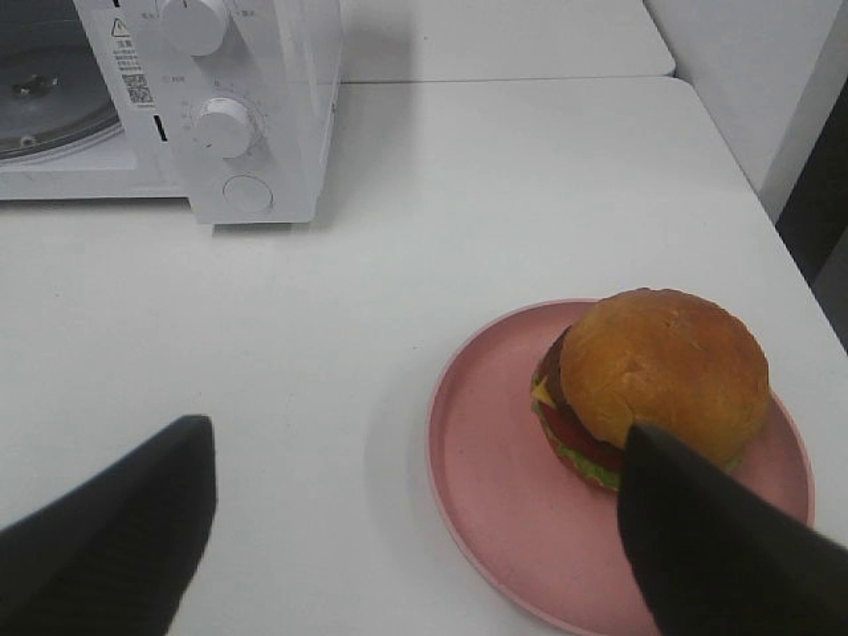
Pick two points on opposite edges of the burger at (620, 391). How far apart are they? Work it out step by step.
Actual size: about 11.9 cm
Opposite edges: (534, 408), (767, 364)
Size in the image = sqrt((767 - 534)^2 + (408 - 364)^2) = 237 px
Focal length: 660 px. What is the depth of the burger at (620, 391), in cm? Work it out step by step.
Distance from the camera = focal length * actual size / size in the image = 660 * 11.9 / 237 = 33.1 cm
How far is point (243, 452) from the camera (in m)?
0.39
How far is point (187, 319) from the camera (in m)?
0.47
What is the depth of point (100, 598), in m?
0.08
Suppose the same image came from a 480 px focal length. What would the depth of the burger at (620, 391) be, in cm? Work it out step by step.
Distance from the camera = focal length * actual size / size in the image = 480 * 11.9 / 237 = 24.1 cm
